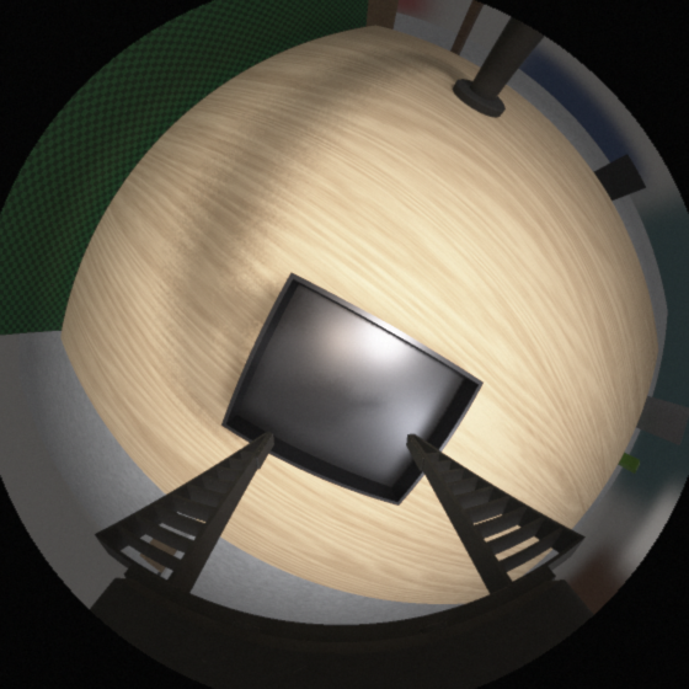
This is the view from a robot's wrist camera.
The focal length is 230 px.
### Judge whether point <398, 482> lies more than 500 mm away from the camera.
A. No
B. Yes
A

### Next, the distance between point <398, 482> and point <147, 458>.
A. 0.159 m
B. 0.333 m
B

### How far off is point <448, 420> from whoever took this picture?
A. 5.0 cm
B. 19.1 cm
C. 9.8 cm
B

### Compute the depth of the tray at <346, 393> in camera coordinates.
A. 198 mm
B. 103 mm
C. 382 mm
A

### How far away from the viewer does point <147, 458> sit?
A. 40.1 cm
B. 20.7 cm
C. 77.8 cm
B

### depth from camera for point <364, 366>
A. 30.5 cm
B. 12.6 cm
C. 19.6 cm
C

